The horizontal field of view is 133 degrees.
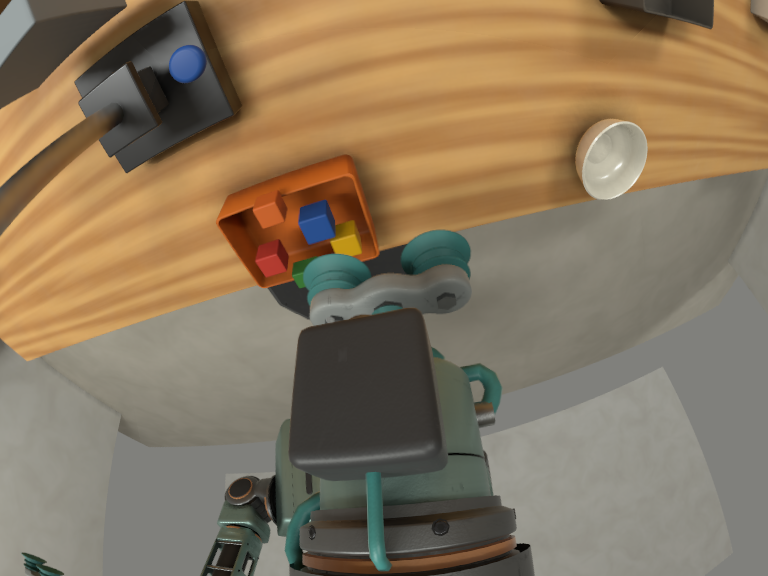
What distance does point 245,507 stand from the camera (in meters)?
0.557

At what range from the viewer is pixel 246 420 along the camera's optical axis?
2.642 metres

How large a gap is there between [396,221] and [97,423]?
3.506 meters

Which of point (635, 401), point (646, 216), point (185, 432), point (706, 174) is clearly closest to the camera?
point (706, 174)

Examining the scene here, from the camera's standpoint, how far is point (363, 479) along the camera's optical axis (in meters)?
0.070

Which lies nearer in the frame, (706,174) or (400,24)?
(400,24)

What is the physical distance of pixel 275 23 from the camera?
0.215 metres

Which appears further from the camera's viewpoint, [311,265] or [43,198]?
[43,198]

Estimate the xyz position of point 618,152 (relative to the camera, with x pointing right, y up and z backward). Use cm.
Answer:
(30.6, 17.7, -33.2)

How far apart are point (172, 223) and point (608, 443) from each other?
489.1cm

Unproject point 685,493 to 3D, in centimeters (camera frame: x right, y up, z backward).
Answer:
(398.0, -271.3, -244.2)

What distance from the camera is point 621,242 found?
1.595 metres

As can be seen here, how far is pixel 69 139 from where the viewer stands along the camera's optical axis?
12.0 centimetres

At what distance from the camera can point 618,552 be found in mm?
2360

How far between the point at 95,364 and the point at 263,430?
1.674 meters

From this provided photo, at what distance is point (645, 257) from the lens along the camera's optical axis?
1.731 m

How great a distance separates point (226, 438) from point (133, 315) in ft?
10.571

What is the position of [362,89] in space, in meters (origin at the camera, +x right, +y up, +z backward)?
(-0.020, 0.188, -0.275)

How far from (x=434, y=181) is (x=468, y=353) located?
6.559ft

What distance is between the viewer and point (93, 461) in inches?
74.60

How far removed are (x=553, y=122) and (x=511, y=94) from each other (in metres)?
0.067

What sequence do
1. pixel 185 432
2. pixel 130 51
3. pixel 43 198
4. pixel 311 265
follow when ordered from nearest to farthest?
pixel 311 265 < pixel 130 51 < pixel 43 198 < pixel 185 432

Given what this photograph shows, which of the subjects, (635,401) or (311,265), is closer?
(311,265)
